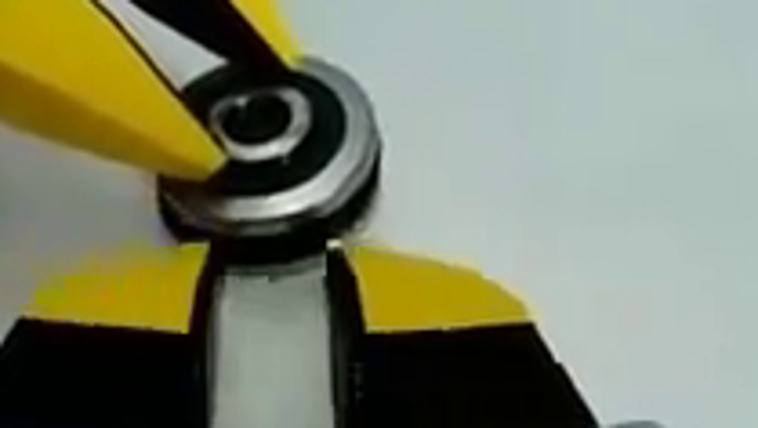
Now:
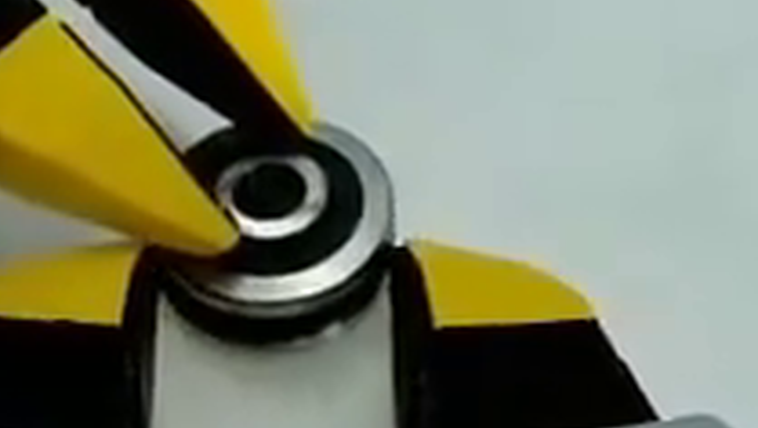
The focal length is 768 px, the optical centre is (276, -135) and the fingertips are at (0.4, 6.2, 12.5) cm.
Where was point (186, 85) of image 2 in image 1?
[178, 26]
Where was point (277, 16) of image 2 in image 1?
out of view
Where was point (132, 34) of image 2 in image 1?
out of view
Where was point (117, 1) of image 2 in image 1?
out of view
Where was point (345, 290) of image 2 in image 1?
[328, 208]
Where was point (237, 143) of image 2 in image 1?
[228, 78]
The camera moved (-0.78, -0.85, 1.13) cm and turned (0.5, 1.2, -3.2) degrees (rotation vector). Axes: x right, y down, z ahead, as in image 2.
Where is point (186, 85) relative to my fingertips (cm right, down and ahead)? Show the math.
Match in image 1: (178, 26)
Lens distortion: small
With the camera's turn undone = (178, 26) rotated by (-0.5, -1.2, 3.2) degrees = (152, 27)
Shift in y = 27 − 85 = -58 px
Pixels from centre = 27 − (-135) = 162 px
Depth = (focal length × move down − pixels from centre × move ahead) ÷ shift = (768 × (-0.85) − 162 × 1.13) ÷ (-58) = (-652.8 − 183.06) ÷ (-58) = -835.86 ÷ (-58) = 14.4 cm
Right of the camera ≈ -1.7 cm
Down from the camera ≈ 4.3 cm
From the fingertips = (right, down, depth) − fingertips = (-1.7, 4.3, 14.4) − (0.4, 6.2, 12.5) = (-2.1, -1.9, 1.9) cm
Between the fingers? no
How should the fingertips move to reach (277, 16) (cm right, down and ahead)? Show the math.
Match in image 1: out of view, so can't triangulate
Depth ≈ 19.8 cm
Right of the camera = (x − centre x) × depth ÷ focal length = (277 − 276) × 19.8 ÷ 768 = 0.0 cm
Down from the camera = (y − centre y) × depth ÷ focal length = (16 − (-135)) × 19.8 ÷ 768 = 3.9 cm
From the fingertips = (right, down, depth) − fingertips = (0.0, 3.9, 19.8) − (0.4, 6.2, 12.5) = (-0.4, -2.3, 7.3) cm
Between the fingers? no
